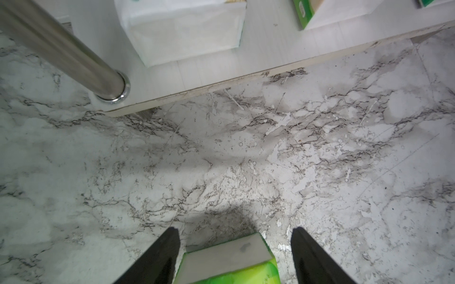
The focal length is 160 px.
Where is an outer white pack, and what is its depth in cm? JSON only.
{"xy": [173, 30], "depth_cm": 11.3}
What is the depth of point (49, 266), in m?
0.176
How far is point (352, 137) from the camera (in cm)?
23.7
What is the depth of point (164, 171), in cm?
20.0
